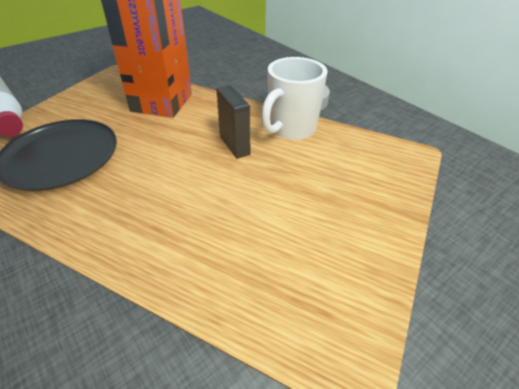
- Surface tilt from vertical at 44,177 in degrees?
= 90
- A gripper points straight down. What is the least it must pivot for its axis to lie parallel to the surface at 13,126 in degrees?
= 0
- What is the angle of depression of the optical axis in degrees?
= 44
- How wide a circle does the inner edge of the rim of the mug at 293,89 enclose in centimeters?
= 6
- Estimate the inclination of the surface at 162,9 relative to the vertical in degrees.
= 0
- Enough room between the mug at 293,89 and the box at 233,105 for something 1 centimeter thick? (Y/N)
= Y.
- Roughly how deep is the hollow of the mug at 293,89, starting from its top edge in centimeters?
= 8
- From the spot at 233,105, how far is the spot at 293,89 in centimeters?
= 8
